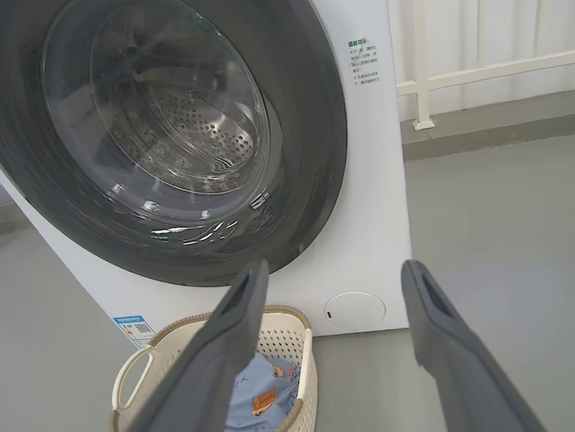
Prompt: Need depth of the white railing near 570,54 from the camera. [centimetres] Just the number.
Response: 99.8

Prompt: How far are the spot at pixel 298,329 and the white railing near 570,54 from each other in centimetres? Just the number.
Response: 122.6

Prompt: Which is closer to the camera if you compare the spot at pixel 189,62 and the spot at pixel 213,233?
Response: spot at pixel 189,62

